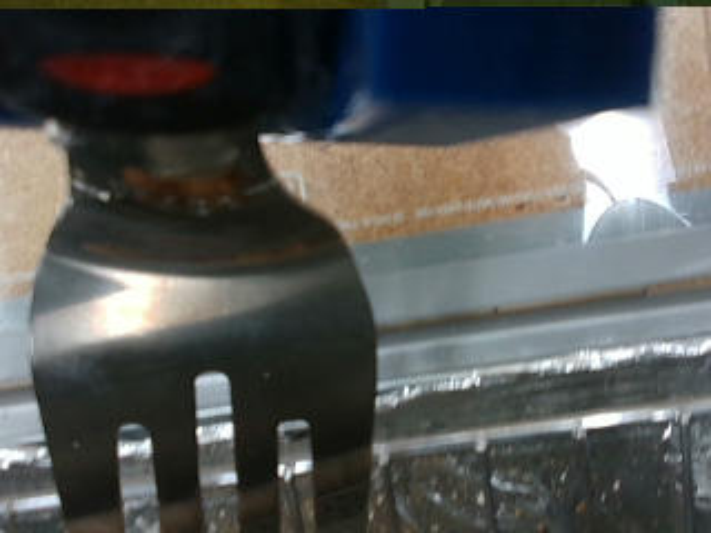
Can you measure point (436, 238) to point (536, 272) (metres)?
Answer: 0.028
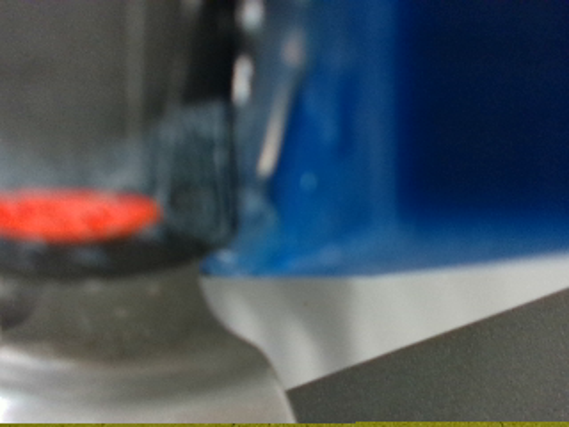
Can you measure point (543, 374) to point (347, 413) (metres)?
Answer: 0.096
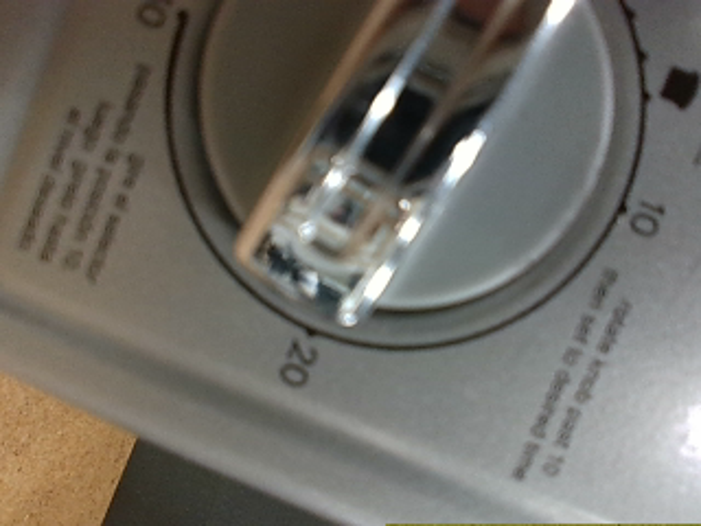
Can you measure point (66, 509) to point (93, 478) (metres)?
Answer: 0.026
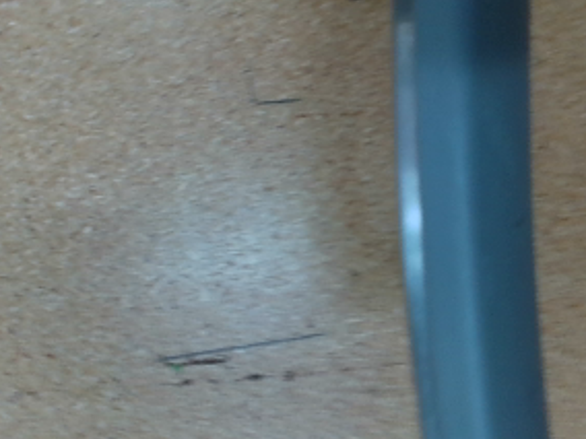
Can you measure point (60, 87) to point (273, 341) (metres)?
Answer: 0.114
